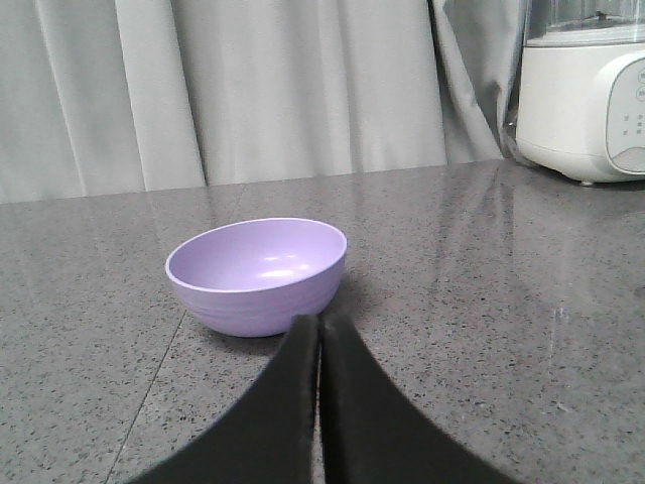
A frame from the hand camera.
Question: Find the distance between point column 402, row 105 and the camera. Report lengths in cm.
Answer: 76.1 centimetres

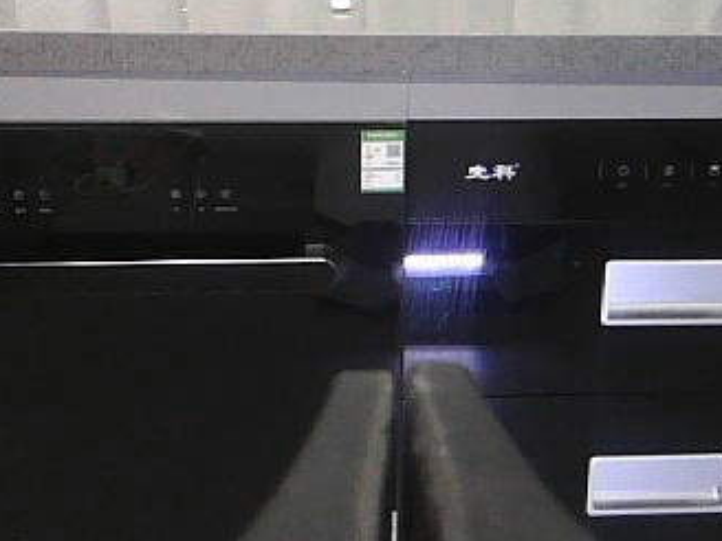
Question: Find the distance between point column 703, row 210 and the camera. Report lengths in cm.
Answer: 111.1 centimetres

